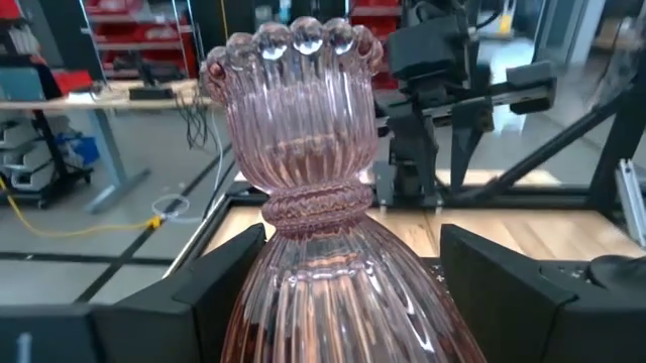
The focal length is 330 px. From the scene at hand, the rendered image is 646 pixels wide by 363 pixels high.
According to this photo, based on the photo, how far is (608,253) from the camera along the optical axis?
519 mm

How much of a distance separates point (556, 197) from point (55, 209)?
10.012ft

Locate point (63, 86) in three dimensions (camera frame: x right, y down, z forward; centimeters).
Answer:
(-170.9, -64.1, 210.1)

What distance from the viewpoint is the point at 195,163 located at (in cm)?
315.7

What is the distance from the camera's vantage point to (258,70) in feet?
0.264

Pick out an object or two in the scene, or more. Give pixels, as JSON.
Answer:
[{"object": "pink glass cup", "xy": [302, 172]}]

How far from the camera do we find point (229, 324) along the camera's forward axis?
7.6 cm

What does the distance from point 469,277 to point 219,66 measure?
0.086 m

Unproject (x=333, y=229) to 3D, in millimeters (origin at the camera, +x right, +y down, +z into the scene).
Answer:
(2, 11, 84)

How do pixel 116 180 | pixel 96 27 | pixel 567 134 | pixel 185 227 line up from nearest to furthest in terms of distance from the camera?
pixel 567 134 → pixel 185 227 → pixel 116 180 → pixel 96 27

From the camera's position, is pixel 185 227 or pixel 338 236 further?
pixel 185 227

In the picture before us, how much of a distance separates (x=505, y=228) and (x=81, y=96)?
2.487 meters

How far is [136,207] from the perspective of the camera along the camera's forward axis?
244.3cm

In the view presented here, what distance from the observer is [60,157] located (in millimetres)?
2527

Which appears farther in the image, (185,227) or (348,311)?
(185,227)

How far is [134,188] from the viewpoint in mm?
2715

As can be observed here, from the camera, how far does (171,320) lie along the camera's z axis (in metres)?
0.052

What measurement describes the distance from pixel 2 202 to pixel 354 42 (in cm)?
338.4
